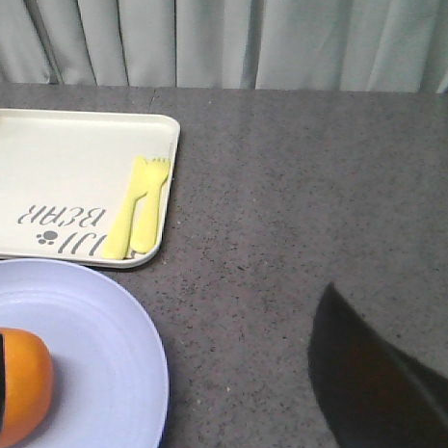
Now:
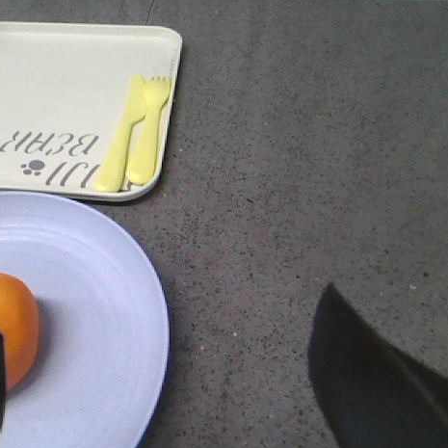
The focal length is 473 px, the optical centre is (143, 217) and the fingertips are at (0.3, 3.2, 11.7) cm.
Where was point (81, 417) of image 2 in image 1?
out of view
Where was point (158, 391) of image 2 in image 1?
[159, 438]
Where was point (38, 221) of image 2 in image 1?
[51, 285]
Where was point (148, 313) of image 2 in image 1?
[150, 368]
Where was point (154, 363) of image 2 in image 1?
[155, 413]
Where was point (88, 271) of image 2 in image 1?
[96, 330]
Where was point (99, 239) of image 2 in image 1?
[106, 301]
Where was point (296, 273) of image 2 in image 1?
[282, 334]
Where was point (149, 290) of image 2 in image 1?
[151, 346]
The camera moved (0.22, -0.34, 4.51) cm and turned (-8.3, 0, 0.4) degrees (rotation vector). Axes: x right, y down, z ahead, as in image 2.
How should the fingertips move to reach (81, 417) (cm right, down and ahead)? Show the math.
Same point in image 1: out of view, so can't triangulate
Depth by eye: about 26.1 cm
Right of the camera = (x - centre x) * depth / focal length = (81 - 143) * 26.1 / 473 = -3.4 cm
Down from the camera = (y - centre y) * depth / focal length = (417 - 217) * 26.1 / 473 = 11.0 cm
From the fingertips = (right, down, depth) - fingertips = (-3.4, 11.0, 26.1) - (0.3, 3.2, 11.7) = (-3.7, 7.8, 14.4) cm
Between the fingers? no
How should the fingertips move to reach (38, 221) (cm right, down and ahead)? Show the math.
Same point in image 1: (51, 285)
Lens distortion: small, but the point shifts too little to triangulate reliably
Depth by eye: about 33.6 cm
Right of the camera = (x - centre x) * depth / focal length = (38 - 143) * 33.6 / 473 = -7.5 cm
Down from the camera = (y - centre y) * depth / focal length = (221 - 217) * 33.6 / 473 = 0.3 cm
From the fingertips = (right, down, depth) - fingertips = (-7.5, 0.3, 33.6) - (0.3, 3.2, 11.7) = (-7.8, -2.9, 21.9) cm
Between the fingers? no
